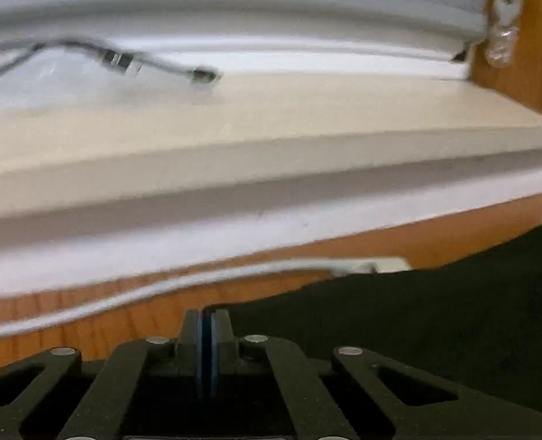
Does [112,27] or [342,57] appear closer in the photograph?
[112,27]

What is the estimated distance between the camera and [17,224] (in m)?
0.237

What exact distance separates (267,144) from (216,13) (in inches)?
5.55

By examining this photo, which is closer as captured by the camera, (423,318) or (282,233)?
(423,318)

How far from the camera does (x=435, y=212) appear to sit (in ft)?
1.330

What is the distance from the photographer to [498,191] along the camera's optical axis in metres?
0.440

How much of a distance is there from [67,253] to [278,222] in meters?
0.154

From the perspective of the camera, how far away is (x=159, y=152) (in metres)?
0.209

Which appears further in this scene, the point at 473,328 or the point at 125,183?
the point at 473,328

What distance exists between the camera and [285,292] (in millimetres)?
274

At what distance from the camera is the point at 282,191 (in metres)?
0.312

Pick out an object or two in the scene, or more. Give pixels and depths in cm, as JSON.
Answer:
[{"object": "windowsill", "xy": [197, 143], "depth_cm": 21.8}, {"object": "garment", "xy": [487, 329], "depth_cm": 26.5}]

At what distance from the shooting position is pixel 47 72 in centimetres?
23.2

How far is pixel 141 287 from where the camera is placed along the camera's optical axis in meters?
0.278

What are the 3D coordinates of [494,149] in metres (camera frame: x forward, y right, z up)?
(0.335, 0.196, 0.059)

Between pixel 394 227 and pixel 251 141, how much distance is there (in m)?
0.204

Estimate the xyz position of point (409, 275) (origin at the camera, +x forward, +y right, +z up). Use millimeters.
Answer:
(299, 101, -39)

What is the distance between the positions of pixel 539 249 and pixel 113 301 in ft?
1.240
